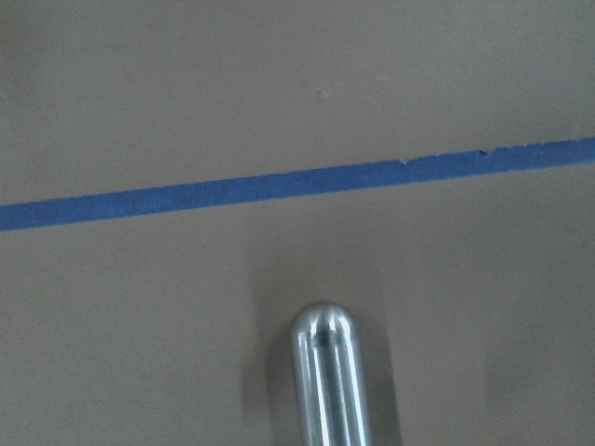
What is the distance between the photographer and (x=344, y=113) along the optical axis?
166mm

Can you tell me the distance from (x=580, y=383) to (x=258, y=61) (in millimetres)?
177

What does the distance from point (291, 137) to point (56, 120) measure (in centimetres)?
8.9

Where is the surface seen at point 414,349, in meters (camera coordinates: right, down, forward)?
(0.045, 0.048, 0.167)

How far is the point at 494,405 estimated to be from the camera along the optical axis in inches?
6.62

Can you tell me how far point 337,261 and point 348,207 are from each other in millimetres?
21

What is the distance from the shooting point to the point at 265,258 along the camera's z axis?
0.165 metres

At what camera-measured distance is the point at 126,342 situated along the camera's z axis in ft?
0.540

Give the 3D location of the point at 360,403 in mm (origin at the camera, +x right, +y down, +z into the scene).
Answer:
(23, 65, 157)

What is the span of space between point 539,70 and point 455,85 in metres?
0.034

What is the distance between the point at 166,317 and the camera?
0.165m

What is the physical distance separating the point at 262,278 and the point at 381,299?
4.7cm

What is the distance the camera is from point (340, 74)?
0.543 ft

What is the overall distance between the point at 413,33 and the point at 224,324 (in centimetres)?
13.3

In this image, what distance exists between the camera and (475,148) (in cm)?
16.7

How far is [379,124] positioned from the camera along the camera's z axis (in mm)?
166

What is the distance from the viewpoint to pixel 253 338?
0.166m

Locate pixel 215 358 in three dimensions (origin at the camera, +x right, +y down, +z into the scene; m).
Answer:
(-0.032, 0.051, 0.165)
